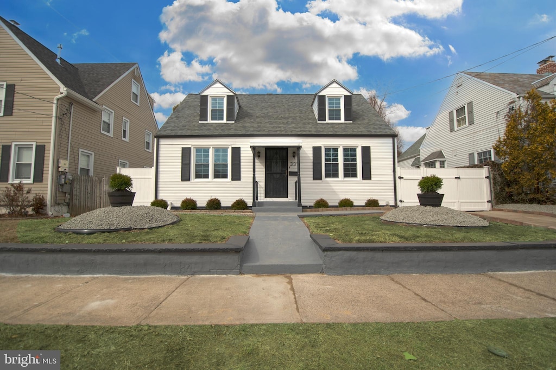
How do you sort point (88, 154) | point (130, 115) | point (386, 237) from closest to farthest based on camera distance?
point (386, 237), point (88, 154), point (130, 115)

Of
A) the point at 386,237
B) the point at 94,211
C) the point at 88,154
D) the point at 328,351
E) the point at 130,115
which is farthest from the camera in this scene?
the point at 130,115

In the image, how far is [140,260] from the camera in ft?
13.9

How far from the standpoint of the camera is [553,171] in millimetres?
9836

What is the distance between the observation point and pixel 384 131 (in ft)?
39.0

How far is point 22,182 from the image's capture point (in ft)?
34.0

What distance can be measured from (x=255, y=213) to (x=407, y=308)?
703 centimetres

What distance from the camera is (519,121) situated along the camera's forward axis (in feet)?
36.1

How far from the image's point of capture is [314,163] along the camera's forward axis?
1163 centimetres

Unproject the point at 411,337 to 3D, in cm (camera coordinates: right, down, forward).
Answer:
(113, 129, 228)

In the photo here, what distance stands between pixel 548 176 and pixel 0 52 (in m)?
22.2

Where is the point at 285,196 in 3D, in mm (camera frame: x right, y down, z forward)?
(317, 505, 11672)

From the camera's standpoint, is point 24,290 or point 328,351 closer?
point 328,351

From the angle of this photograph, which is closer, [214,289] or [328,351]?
[328,351]

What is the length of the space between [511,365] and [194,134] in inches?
457

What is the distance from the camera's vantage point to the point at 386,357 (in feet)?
6.57

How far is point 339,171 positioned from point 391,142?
260cm

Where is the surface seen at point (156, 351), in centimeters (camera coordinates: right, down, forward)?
(-93, 128, 207)

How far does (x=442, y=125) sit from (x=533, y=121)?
7573mm

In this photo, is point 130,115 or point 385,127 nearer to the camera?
point 385,127

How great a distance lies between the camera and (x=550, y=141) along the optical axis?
966cm

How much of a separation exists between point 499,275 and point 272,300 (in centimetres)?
365

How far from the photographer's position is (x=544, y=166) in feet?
32.9
